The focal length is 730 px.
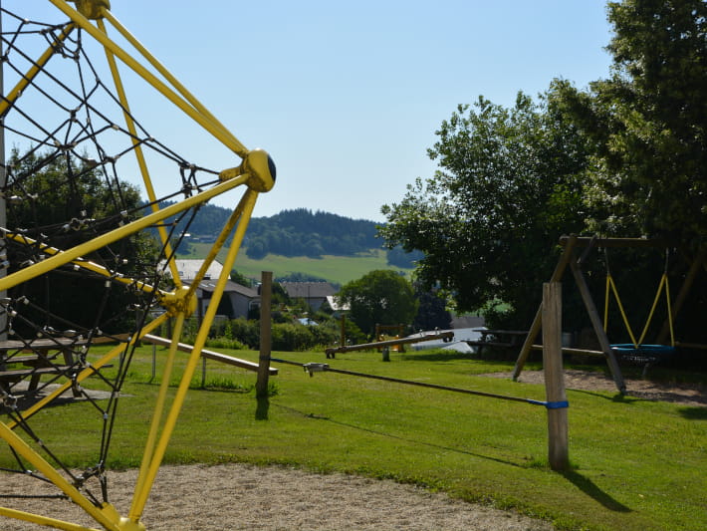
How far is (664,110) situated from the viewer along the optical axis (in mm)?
14172

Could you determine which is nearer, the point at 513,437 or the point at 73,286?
the point at 513,437

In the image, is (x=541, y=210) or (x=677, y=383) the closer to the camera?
(x=677, y=383)

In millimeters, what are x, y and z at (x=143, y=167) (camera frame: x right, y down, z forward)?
(-1317, -613, 4598)

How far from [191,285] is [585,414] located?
25.2ft

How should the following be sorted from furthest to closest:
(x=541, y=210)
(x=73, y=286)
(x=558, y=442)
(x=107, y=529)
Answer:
(x=73, y=286) → (x=541, y=210) → (x=558, y=442) → (x=107, y=529)

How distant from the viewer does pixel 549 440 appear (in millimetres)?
6789

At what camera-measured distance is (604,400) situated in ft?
38.4

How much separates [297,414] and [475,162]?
59.1ft

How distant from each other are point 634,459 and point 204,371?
6651 mm

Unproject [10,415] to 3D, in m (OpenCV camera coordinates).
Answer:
(-1.77, 0.77, 3.77)

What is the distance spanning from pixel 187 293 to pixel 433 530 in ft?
7.79

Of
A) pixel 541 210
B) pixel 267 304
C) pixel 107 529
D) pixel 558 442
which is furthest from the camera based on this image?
pixel 541 210

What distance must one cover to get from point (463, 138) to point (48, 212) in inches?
632

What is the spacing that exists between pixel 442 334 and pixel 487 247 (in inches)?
539

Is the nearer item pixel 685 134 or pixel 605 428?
pixel 605 428

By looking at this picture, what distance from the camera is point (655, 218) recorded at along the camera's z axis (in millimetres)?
14148

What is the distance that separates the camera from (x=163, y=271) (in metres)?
3.91

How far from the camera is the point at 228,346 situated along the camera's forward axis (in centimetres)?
2170

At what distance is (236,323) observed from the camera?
44.2 m

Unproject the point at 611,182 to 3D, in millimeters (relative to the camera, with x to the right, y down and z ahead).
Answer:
(5777, -1848, 16359)

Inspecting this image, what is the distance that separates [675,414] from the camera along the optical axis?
10.6 m

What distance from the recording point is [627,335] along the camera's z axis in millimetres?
19641
